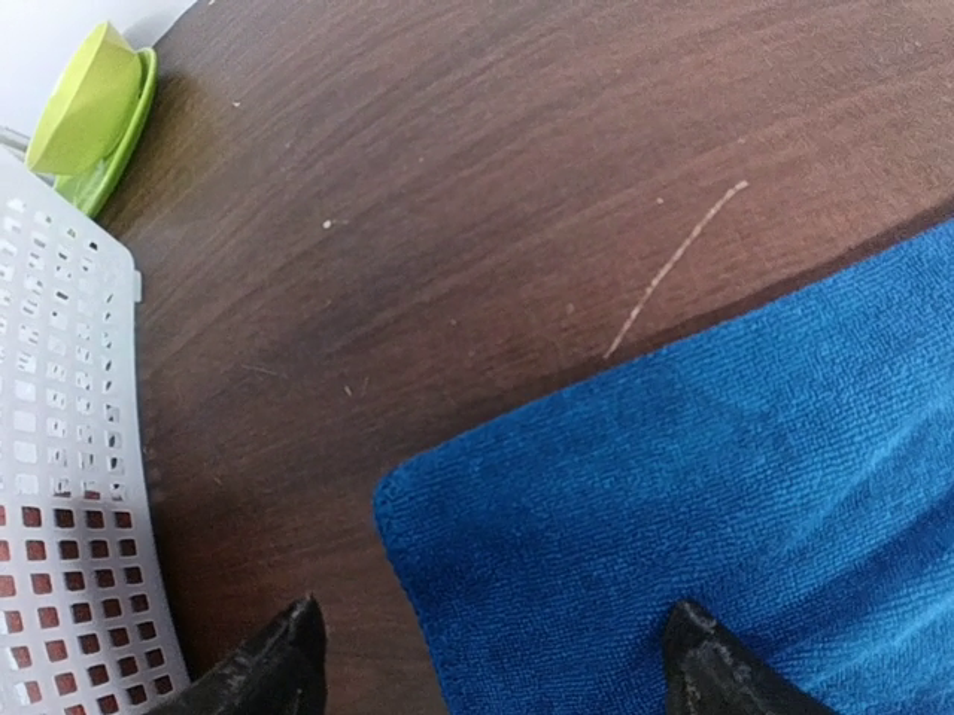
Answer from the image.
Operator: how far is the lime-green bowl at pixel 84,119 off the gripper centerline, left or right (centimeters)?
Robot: 24.2 cm to the left.
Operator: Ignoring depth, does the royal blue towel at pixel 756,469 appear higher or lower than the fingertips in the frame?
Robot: Higher.
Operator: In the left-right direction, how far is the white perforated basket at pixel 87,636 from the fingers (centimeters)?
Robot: 13.0 cm to the left.
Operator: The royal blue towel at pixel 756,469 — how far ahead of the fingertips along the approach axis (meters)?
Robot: 0.012 m.
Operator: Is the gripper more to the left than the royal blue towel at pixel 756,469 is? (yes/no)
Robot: Yes.
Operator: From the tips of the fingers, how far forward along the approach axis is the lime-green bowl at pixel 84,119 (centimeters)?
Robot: 18.1 cm.
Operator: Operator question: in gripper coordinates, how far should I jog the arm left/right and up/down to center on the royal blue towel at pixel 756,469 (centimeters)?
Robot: 5.3 cm to the right / 3.1 cm up.
